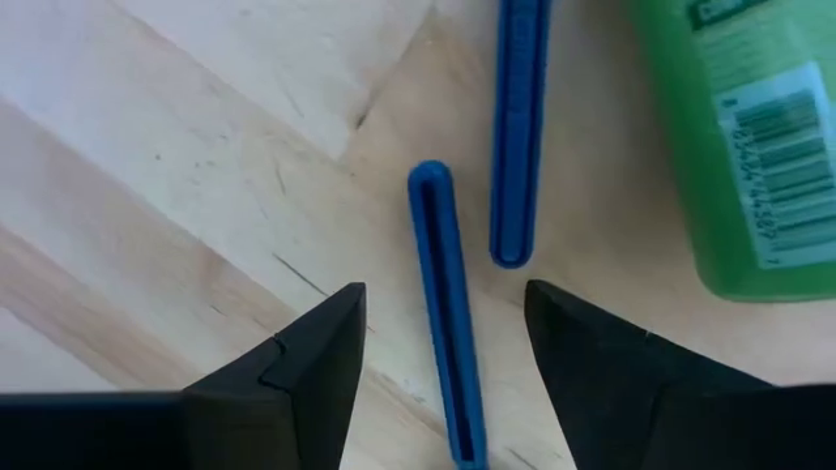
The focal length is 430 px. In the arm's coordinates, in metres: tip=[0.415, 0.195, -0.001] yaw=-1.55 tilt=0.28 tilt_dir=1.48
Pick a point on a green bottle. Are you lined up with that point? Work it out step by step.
Green bottle: at (732, 131)
Where the gripper would land: (456, 305)
Offset right in the image ≈ 0.047 m
Offset up in the image ≈ 0.046 m
Image right, in the arm's axes = (cos(yaw), sin(yaw)) = (cos(-1.55), sin(-1.55)) = (0.021, -1.000)
Image up, in the arm's axes = (-sin(yaw), cos(yaw)) = (1.000, 0.021)
Move = offset right * image right + offset up * image up = 0.047 * (0.021, -1.000) + 0.046 * (1.000, 0.021) = (0.047, -0.046) m
Goal = tip + move = (0.415, 0.195) + (0.047, -0.046) = (0.462, 0.149) m
Distance to move = sqrt(0.047^2 + (-0.046)^2) = 0.066 m
Lined up (within 0.02 m)? 0.066 >= 0.02, so no
